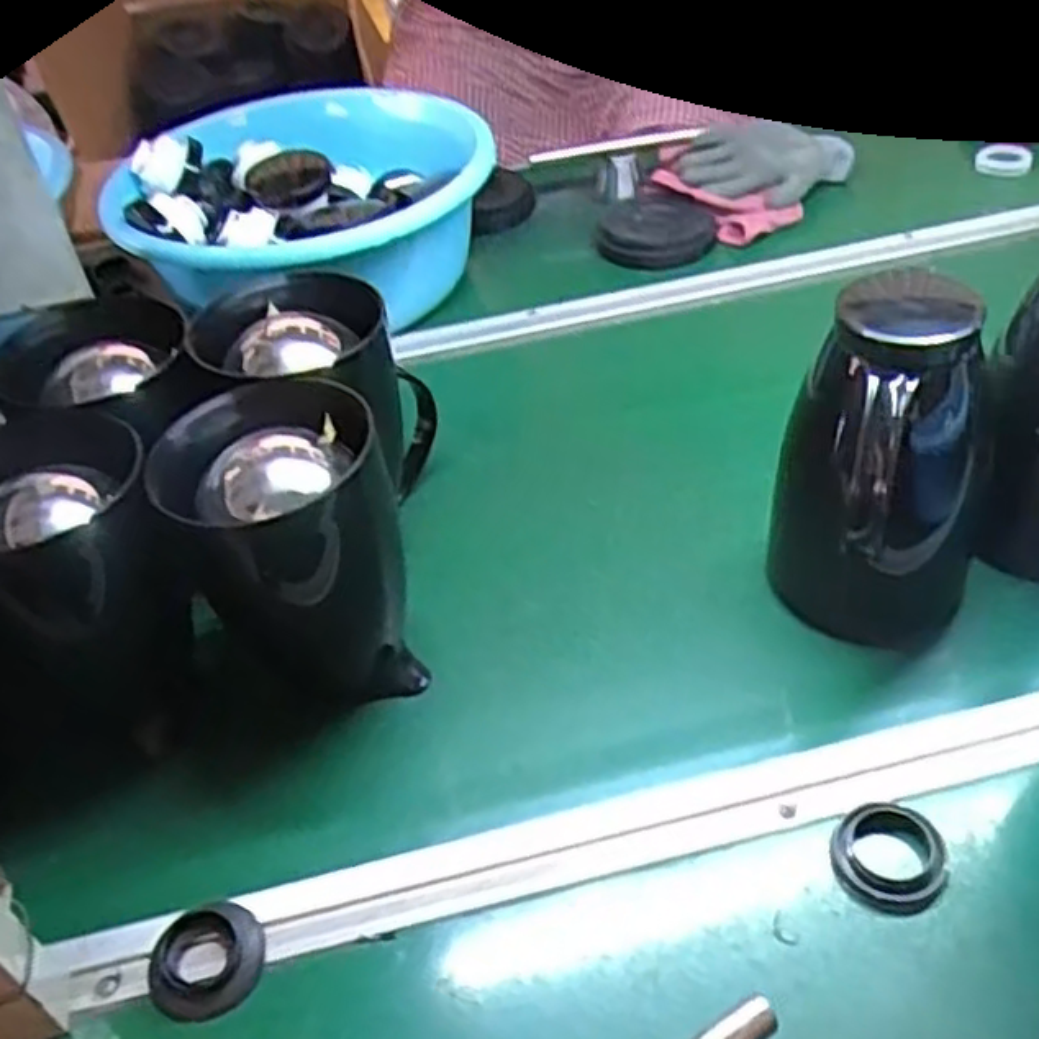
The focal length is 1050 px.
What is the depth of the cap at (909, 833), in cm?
55.1
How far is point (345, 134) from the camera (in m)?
0.915
